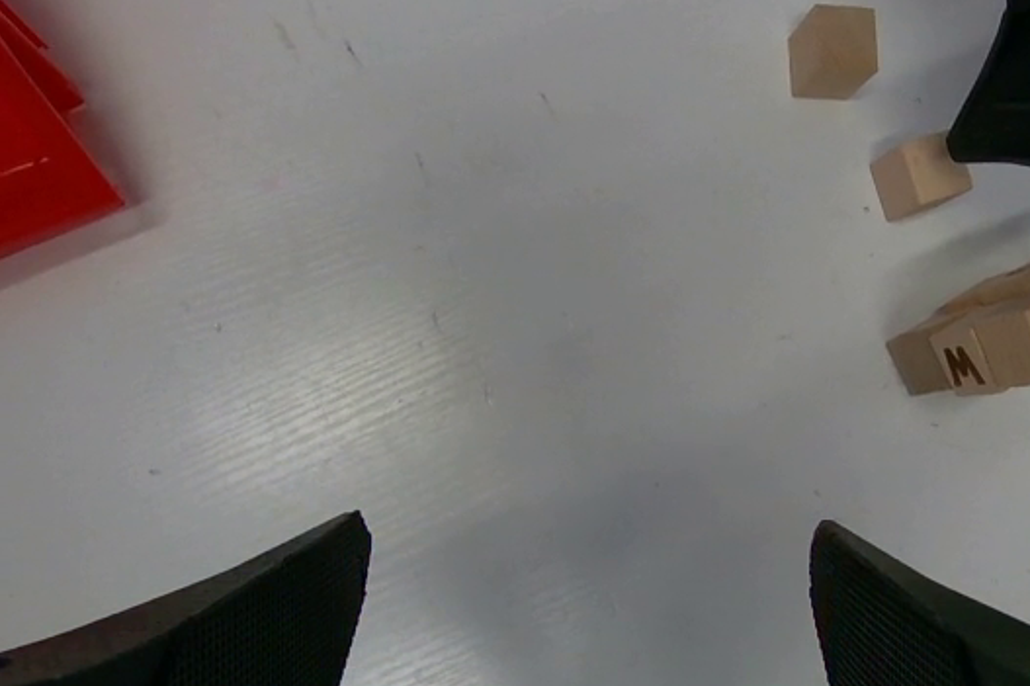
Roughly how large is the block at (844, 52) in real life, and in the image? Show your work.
Real span ≈ 3.9 cm
Opposite edges: (790, 52), (876, 52)
Span in pixels = 876 − 790 = 86 px
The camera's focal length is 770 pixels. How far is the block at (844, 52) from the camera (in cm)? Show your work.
Depth = focal length × real span / span in pixels = 770 × 3.9 / 86 = 34.9 cm
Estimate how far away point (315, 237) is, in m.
0.328
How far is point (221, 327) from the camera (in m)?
0.320
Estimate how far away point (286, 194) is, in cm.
32.6
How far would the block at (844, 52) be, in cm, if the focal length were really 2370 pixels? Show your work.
Depth = focal length × real span / span in pixels = 2370 × 3.9 / 86 = 107.5 cm
